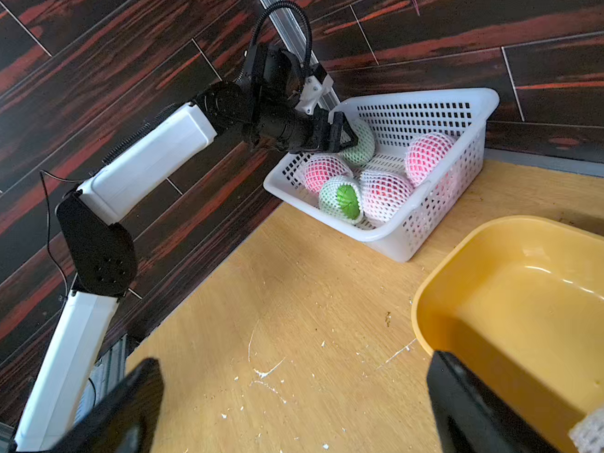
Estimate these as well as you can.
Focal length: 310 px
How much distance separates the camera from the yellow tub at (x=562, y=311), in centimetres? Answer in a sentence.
Looking through the camera, the yellow tub is about 29 cm away.
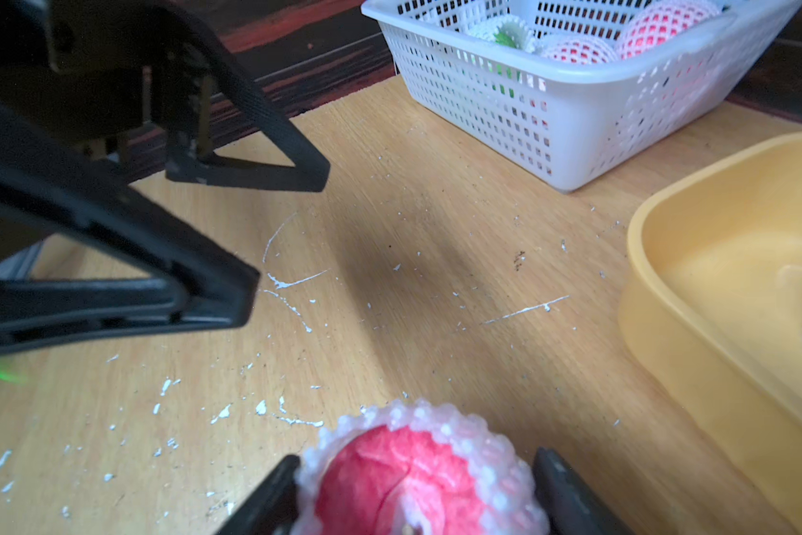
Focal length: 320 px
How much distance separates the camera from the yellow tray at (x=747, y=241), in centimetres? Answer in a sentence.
Looking through the camera, the yellow tray is about 20 cm away.
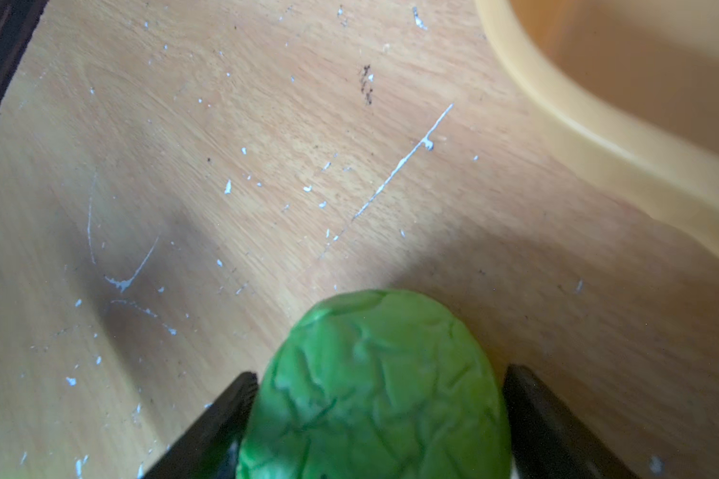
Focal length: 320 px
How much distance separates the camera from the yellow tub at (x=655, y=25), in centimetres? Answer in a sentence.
Looking through the camera, the yellow tub is about 10 cm away.
